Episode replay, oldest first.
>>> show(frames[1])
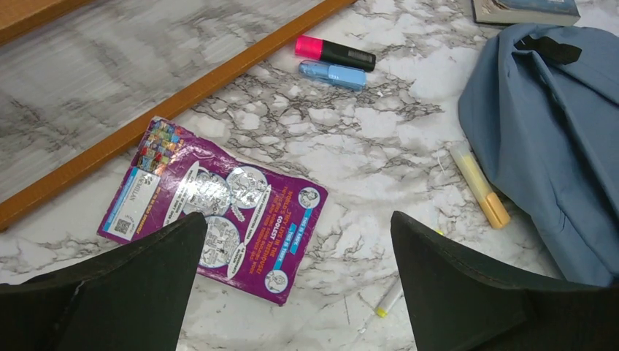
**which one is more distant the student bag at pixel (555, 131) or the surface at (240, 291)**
The student bag at pixel (555, 131).

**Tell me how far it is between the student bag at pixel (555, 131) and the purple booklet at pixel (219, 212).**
410 millimeters.

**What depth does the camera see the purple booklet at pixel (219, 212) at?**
321 millimeters.

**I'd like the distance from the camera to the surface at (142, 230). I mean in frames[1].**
308 millimeters.

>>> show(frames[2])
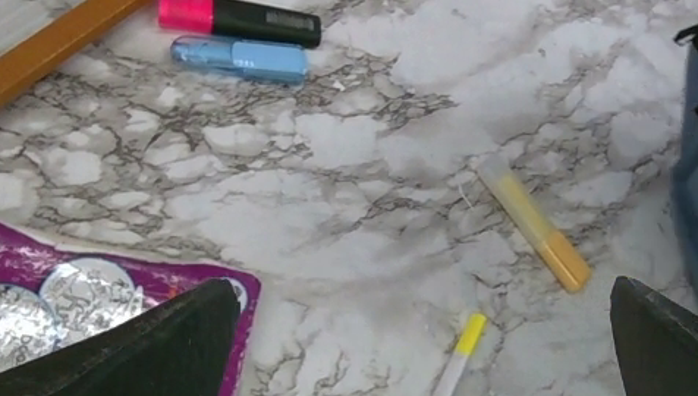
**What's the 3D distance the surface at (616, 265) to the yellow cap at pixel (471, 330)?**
143 millimeters.

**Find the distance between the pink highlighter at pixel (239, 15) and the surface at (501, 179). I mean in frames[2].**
213 millimeters.

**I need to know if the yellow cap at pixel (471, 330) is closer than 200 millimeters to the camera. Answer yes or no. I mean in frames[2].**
No.

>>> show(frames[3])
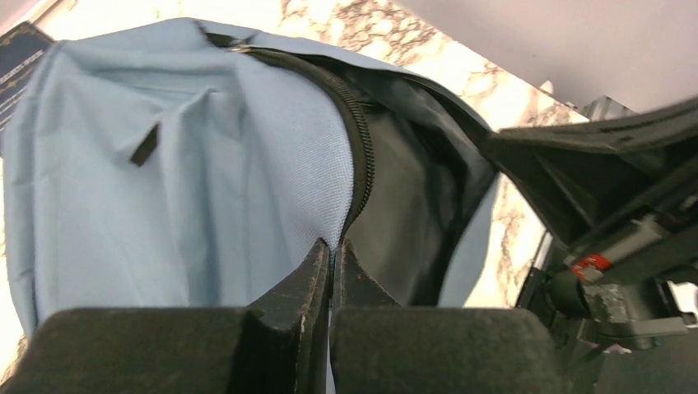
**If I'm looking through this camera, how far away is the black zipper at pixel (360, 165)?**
140 millimeters.

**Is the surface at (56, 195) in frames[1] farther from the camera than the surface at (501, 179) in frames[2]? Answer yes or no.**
No.

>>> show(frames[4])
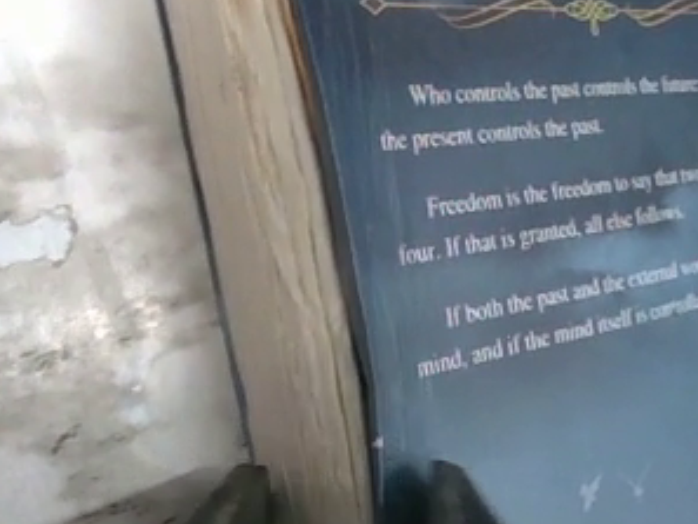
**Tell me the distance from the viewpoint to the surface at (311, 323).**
141 millimeters.

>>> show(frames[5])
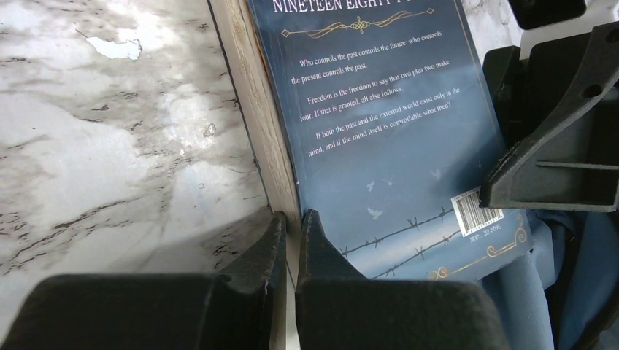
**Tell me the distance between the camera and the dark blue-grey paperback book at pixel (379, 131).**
153 millimeters.

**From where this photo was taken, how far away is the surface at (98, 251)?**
111 millimeters.

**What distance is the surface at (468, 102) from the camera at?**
175 millimeters.

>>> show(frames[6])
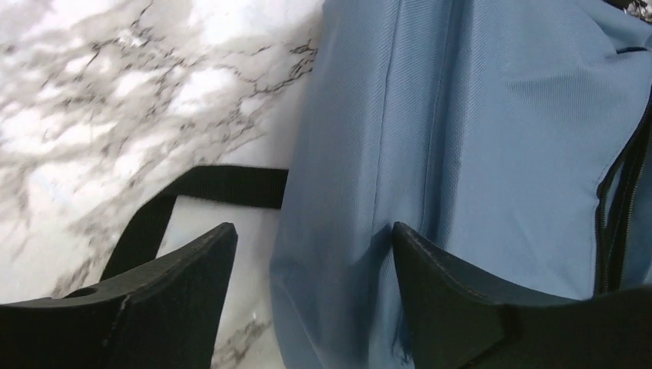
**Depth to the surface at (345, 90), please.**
145 millimeters.

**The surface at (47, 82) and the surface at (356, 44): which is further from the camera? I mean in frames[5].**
The surface at (356, 44).

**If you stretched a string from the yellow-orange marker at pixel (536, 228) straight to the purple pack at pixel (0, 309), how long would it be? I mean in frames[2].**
326 millimeters.

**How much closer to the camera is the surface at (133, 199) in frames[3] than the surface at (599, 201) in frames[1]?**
83 millimeters.

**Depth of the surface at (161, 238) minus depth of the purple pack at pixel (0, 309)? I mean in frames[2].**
59 millimeters.

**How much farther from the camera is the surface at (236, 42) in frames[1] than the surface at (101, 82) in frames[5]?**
280 millimeters.

